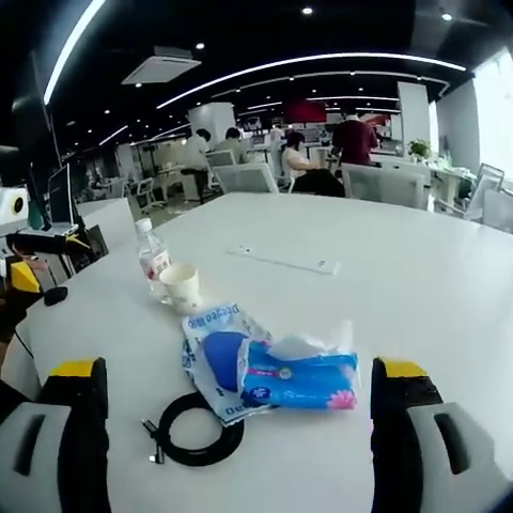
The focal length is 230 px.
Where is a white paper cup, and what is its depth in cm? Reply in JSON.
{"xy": [189, 301], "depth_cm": 40.2}
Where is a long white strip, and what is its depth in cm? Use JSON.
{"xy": [244, 72], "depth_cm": 322.3}
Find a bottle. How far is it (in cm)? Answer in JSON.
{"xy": [154, 257], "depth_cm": 41.2}
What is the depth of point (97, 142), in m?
4.691
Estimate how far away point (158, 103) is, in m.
4.331
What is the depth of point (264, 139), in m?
3.402
